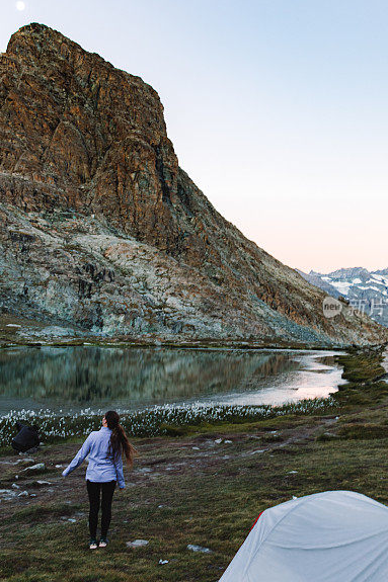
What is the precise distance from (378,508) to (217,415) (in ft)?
99.6

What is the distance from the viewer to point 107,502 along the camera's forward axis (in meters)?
10.4

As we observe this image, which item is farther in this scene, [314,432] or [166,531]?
[314,432]

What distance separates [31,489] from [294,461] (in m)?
10.8

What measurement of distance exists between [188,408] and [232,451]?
16.7 m

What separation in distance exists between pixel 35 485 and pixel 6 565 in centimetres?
793

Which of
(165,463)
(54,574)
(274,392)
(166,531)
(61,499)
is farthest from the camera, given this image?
(274,392)

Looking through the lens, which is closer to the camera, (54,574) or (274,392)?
(54,574)

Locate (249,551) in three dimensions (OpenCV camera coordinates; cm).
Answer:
(92, 434, 691)

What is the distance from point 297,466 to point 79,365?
55.0 meters

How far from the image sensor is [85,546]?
10.5m

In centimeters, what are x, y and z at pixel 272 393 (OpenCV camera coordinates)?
(943, 1266, 5104)

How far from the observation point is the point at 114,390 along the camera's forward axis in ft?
158

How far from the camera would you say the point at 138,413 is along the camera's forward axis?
3609cm

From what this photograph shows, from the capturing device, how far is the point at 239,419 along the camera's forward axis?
3539cm

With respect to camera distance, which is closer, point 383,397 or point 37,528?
point 37,528

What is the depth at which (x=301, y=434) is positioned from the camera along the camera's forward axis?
84.5ft

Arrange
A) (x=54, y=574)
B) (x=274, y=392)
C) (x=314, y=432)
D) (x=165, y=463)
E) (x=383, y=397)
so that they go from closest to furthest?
(x=54, y=574)
(x=165, y=463)
(x=314, y=432)
(x=383, y=397)
(x=274, y=392)

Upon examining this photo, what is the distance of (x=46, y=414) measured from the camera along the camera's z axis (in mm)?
34104

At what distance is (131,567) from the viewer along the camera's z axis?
29.8ft

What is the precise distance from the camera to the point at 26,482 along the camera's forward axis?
56.5 feet

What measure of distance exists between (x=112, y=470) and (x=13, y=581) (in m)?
2.79

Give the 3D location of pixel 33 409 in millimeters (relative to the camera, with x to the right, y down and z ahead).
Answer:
(-13399, 10218, 36458)
